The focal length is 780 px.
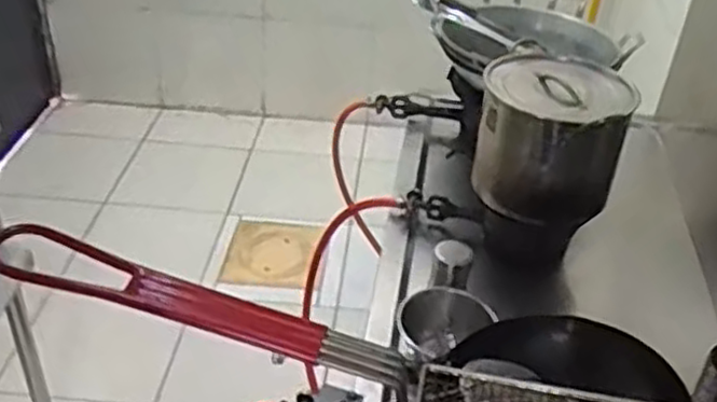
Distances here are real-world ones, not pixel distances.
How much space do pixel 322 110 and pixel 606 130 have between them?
5.609ft

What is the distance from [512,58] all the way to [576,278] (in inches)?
16.48

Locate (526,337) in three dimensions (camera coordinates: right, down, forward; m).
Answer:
(0.212, 0.173, 0.977)

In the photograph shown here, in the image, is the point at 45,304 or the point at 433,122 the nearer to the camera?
the point at 433,122

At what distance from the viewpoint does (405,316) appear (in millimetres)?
1181

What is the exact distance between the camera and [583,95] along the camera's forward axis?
1207 mm

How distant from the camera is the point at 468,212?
139.7 centimetres

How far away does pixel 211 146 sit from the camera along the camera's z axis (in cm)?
255.7

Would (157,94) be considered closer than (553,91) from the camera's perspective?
No

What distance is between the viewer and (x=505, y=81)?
1.233 meters

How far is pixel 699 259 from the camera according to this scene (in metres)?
1.502

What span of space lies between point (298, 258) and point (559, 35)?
1089 millimetres

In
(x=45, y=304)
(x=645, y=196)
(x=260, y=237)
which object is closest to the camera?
(x=645, y=196)

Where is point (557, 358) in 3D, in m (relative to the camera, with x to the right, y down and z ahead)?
(0.248, 0.196, 0.963)

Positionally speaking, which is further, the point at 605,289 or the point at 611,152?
the point at 605,289

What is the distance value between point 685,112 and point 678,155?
104 mm

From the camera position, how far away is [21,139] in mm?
2331

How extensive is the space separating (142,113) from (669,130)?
5.482 ft

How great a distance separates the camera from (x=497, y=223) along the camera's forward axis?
136.8cm

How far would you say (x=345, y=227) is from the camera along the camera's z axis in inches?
89.41

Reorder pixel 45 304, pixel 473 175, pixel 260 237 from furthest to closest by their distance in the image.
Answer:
pixel 260 237 > pixel 45 304 > pixel 473 175

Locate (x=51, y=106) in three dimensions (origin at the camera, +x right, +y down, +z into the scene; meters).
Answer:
(-1.012, -0.313, 2.592)

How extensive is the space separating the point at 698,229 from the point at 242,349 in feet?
3.378
